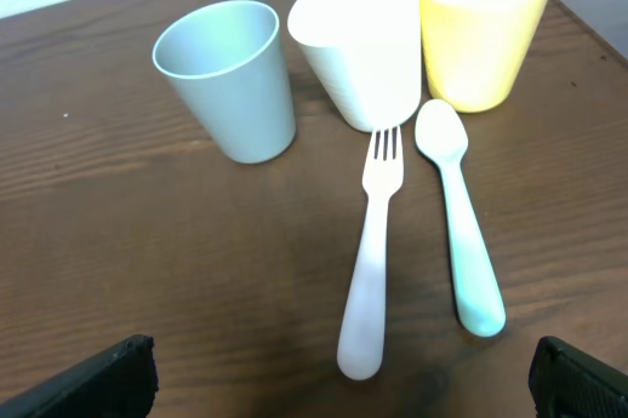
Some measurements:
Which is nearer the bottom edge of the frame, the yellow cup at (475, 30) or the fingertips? The fingertips
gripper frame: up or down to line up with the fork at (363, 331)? Down
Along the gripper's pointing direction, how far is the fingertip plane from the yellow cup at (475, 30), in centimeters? Approx. 17.1 cm
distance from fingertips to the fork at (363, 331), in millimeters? Approx. 100 mm
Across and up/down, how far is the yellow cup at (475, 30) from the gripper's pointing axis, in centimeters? Right: 7.7 cm, then up: 7.0 cm
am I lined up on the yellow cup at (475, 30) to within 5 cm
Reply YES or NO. NO
